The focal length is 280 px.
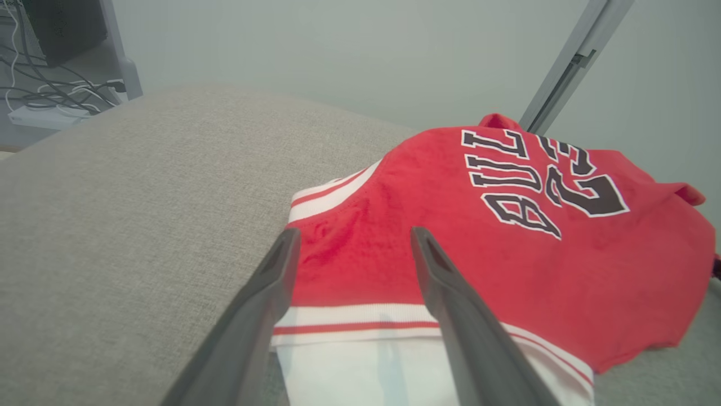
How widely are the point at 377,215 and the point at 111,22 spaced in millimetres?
864

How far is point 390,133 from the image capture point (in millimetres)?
331

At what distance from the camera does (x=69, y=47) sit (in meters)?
1.133

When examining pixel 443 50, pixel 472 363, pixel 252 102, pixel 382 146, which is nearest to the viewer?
pixel 472 363

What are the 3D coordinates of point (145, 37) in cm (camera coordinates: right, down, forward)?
(-50.1, -42.0, 62.1)

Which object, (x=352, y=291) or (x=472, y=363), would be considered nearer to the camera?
(x=472, y=363)

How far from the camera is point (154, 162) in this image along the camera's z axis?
0.682 feet

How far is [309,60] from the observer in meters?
0.600

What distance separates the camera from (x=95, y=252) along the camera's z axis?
145 mm

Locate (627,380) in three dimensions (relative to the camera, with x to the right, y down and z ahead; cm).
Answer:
(15.1, 9.3, 14.7)

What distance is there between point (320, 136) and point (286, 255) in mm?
219

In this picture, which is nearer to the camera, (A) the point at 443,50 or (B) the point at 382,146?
(B) the point at 382,146

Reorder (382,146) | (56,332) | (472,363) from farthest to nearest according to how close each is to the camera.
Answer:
(382,146), (56,332), (472,363)

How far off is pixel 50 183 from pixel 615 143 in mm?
905

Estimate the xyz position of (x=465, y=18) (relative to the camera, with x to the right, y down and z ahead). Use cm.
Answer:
(19.8, -37.2, 50.7)

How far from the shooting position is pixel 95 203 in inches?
6.66

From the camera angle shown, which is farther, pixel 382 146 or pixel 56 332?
pixel 382 146

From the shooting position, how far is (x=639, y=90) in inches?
20.82

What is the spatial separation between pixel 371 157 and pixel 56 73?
1.520m

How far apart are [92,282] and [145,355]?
0.052 m

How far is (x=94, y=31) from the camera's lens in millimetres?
1313

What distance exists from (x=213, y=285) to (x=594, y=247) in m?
0.256

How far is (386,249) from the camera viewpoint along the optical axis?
15.6cm
